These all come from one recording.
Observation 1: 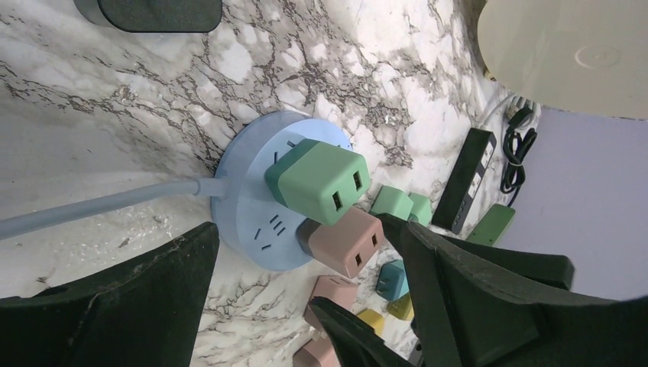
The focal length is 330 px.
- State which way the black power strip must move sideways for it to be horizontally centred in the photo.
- left
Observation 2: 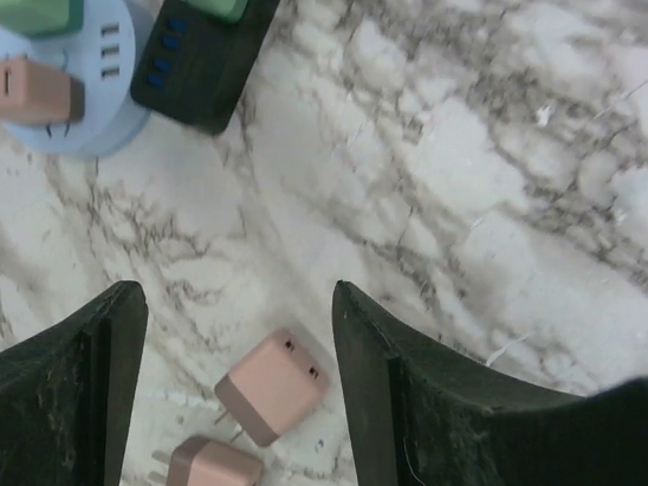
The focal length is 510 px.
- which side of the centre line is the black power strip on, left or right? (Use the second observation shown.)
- left
